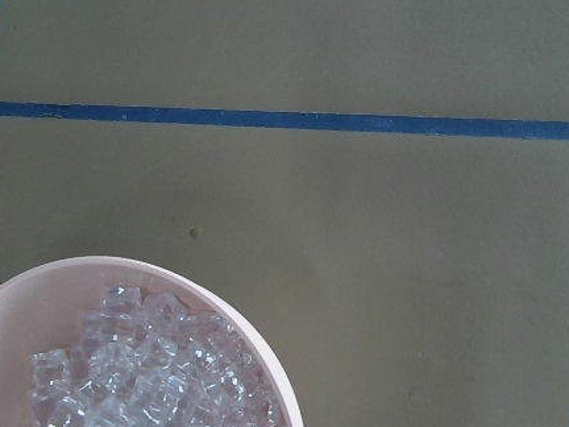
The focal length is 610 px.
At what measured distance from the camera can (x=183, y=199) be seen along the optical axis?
1.273ft

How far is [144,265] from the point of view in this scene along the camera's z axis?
28.3cm

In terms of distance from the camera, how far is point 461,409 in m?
0.332

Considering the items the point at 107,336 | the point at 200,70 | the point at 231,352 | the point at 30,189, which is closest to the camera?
the point at 231,352

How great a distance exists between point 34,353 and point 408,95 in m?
0.261

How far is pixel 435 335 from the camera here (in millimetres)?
340

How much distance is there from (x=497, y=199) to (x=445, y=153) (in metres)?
0.039

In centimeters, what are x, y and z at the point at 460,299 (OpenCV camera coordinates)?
(9.9, 4.8, 33.8)

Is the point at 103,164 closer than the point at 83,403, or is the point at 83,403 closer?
the point at 83,403

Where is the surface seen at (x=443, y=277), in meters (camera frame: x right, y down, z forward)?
(0.090, 0.036, 0.341)

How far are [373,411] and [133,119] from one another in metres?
0.236

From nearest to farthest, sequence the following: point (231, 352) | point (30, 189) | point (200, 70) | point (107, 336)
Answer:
point (231, 352) → point (107, 336) → point (200, 70) → point (30, 189)

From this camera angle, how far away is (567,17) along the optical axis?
335mm

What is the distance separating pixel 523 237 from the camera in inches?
13.04

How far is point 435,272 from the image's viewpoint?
0.343 metres

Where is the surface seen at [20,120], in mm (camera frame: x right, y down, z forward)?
(-181, -64, 425)

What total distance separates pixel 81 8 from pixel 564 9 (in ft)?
1.012

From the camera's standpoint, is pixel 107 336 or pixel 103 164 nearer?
pixel 107 336

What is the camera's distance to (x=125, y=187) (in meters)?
0.399

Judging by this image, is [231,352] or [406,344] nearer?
[231,352]

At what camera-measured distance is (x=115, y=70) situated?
0.409 m

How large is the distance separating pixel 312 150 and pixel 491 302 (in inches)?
5.34

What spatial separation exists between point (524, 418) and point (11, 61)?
40.1 cm
